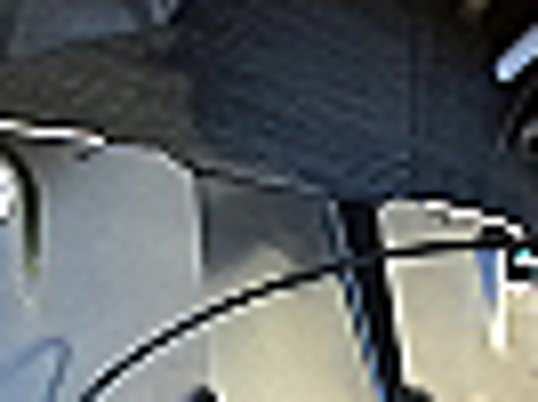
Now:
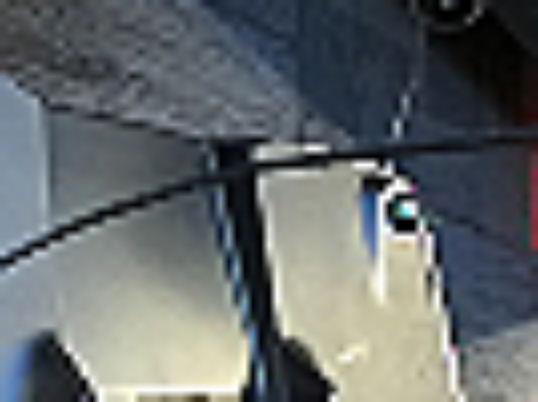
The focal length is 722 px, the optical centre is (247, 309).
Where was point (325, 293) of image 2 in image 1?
[447, 344]
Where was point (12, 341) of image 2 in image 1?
[175, 396]
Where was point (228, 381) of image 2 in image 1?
out of view
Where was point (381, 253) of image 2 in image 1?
[501, 302]
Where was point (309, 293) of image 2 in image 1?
[432, 344]
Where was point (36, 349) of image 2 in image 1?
out of view
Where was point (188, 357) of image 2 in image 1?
out of view
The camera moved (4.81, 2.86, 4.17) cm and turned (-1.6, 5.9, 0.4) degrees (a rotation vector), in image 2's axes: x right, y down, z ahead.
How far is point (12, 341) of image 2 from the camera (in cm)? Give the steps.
Match in image 1: (175, 396)
Lens distortion: small
Without the rotation = (175, 396) rotated by (1.6, -5.9, -0.4) degrees = (100, 378)
Shift in x = 100 − 12 = 88 px
Pixels from centre = 100 − 247 = -147 px
Depth = (focal length × move right − pixels from centre × move ahead) ÷ shift = (722 × 4.81 − (-147) × 4.17) ÷ 88 = (3472.82 − (-612.99)) ÷ 88 = 4085.81 ÷ 88 = 46.4 cm
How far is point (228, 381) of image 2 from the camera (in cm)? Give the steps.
Match in image 1: out of view, so can't triangulate
Depth by eye ≈ 59.3 cm
